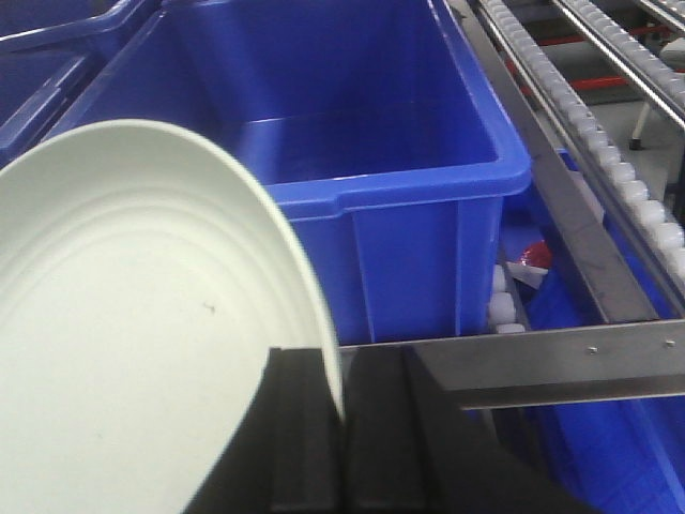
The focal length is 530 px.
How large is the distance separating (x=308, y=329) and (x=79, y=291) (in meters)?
0.105

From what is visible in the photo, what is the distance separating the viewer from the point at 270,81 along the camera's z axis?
2.393ft

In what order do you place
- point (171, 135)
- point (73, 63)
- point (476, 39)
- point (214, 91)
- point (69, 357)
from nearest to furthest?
point (171, 135), point (69, 357), point (73, 63), point (214, 91), point (476, 39)

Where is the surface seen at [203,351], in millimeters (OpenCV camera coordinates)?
(-46, 37, 175)

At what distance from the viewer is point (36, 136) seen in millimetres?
456

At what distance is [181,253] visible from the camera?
0.597 feet

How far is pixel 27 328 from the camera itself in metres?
0.205

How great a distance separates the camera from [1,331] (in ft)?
0.683

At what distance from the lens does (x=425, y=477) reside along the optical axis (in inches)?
3.03

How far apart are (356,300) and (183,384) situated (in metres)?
0.210

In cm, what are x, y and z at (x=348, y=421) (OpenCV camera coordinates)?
(0.1, 3.1, 9.1)

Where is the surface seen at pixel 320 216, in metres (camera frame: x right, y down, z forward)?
(-0.013, -0.014, 0.310)

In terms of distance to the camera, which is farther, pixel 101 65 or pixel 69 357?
pixel 101 65

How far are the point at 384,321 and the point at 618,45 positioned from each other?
74.2cm

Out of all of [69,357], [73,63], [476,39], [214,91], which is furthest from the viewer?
[476,39]

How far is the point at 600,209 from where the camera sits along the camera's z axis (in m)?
0.570

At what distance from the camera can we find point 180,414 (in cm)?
17.4

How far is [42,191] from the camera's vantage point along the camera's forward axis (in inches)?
7.48

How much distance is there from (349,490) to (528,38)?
963 millimetres

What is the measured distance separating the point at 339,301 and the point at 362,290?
1.9 centimetres

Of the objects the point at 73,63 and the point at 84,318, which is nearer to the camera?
the point at 84,318

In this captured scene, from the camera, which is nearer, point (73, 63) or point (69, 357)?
point (69, 357)

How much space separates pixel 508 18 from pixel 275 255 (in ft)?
3.412
